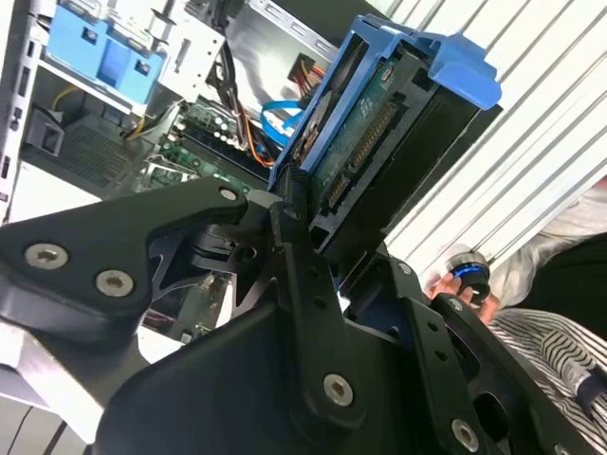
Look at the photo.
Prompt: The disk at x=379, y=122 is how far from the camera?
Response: 0.110 m

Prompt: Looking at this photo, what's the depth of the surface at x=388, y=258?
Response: 0.127 m

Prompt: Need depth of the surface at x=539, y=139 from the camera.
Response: 0.492 m

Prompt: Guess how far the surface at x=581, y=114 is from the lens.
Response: 0.471 m

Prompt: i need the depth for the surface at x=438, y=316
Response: 0.099 m

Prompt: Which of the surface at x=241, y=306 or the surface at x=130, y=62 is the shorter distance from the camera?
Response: the surface at x=241, y=306

